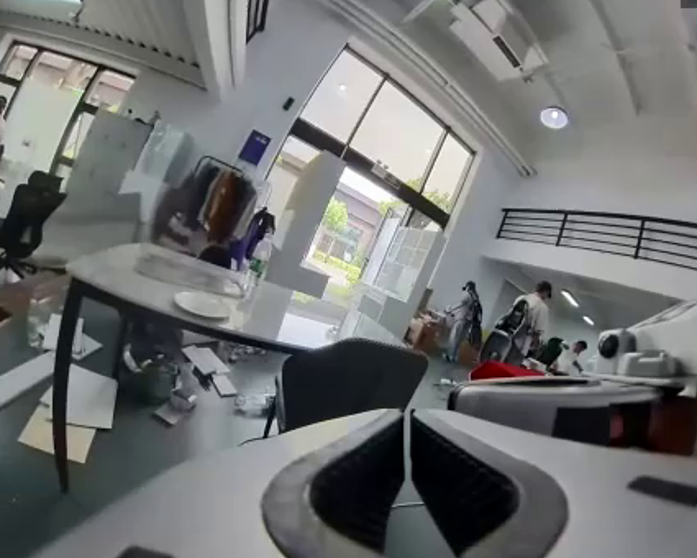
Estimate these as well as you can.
Comparing the point at (464, 276) and the white plate seen at (200, 304), the more distant object is the point at (464, 276).
Checking the point at (515, 279) against the point at (460, 84), the farther from the camera turns out to be the point at (515, 279).
The camera sees the point at (202, 161) at a depth of 2.96 meters.
The depth of the point at (504, 220) is 4.90 meters.
The camera sees the point at (617, 269) at a depth of 2.46 meters.
From the lens, the point at (463, 355) is about 4.31 meters away.
A string stretched from the point at (504, 220) to the point at (460, 84) would measure 3.13 meters.
